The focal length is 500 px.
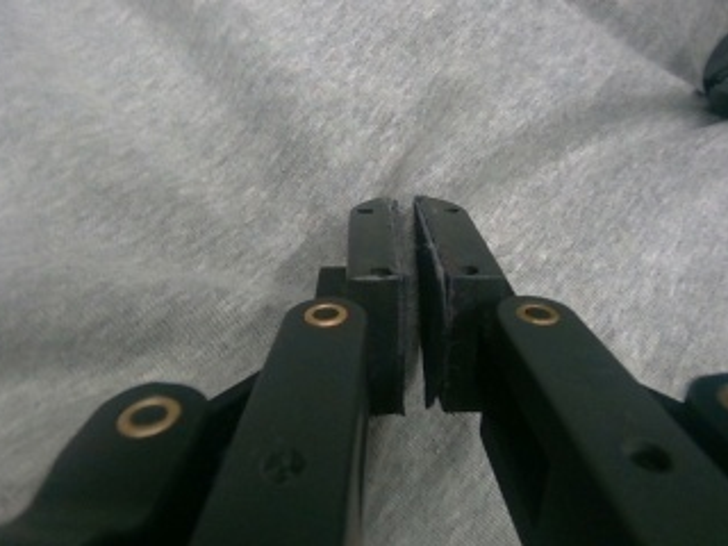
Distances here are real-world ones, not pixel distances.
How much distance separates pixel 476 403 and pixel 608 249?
2.47 inches

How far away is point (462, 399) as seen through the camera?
0.09 meters

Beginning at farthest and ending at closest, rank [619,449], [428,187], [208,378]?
[428,187], [208,378], [619,449]

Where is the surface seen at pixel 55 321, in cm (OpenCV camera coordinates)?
(-5.6, 0.9, 9.0)

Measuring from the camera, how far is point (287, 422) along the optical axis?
0.06 meters

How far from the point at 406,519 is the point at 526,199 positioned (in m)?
0.08

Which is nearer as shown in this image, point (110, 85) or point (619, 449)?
point (619, 449)

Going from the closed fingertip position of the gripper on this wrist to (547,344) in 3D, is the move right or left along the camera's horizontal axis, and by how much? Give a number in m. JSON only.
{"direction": "right", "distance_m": 0.018}

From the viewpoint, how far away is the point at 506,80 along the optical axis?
13.6cm

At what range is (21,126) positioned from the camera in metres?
0.11

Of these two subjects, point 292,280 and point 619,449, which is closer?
point 619,449

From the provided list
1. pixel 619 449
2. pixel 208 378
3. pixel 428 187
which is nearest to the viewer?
pixel 619 449

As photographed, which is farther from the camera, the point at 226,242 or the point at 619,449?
the point at 226,242

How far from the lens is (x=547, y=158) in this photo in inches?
5.13

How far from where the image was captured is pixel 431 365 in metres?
0.09

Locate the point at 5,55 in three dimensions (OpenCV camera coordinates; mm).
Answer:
(-81, -49, 113)

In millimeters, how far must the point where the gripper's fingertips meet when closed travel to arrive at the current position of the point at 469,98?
54

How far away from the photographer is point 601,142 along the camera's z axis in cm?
13.5

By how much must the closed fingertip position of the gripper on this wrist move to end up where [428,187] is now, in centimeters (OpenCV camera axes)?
(0.7, -1.5, 0.8)

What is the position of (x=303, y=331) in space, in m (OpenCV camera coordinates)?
(-0.009, 0.009, 0.076)

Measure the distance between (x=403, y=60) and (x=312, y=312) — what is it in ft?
0.28

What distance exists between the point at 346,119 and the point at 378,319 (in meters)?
0.06

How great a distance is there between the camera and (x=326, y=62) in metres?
0.13

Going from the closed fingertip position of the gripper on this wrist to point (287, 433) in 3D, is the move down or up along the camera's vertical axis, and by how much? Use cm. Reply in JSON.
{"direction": "down", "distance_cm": 2.3}

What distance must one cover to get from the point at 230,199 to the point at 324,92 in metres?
0.04

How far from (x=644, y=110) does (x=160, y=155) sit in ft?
0.44

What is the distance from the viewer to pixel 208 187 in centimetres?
11.7
